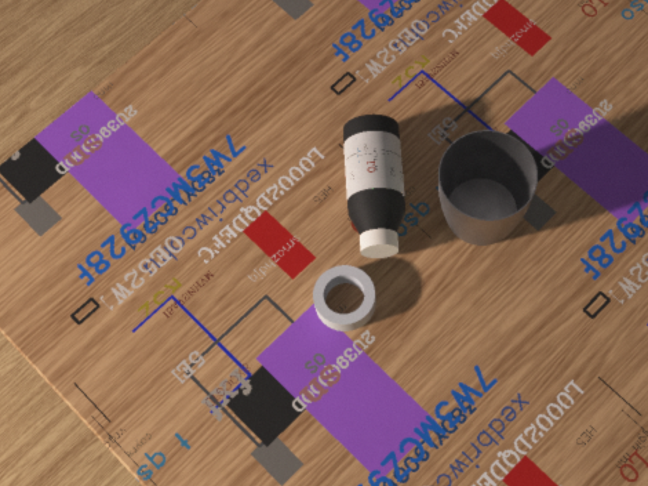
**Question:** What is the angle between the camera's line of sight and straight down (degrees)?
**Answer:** 22 deg

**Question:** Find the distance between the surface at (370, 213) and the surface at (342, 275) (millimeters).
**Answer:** 53 millimetres

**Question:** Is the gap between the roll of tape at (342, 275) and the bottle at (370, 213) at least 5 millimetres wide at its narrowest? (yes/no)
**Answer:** yes

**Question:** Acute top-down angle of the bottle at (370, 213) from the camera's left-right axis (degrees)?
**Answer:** 87 deg

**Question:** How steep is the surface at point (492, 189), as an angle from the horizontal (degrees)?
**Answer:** 1 deg

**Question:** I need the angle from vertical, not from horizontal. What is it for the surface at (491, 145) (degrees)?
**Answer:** 4 deg

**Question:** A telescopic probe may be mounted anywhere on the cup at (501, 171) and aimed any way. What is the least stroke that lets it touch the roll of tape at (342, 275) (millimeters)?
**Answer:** 76 millimetres

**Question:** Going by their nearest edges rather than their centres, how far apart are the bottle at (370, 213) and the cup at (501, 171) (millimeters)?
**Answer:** 28 millimetres

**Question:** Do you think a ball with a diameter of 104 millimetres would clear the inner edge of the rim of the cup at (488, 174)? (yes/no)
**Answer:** no

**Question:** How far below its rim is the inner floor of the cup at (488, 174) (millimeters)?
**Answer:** 67 millimetres

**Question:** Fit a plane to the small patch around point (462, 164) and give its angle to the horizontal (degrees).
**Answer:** 82 deg

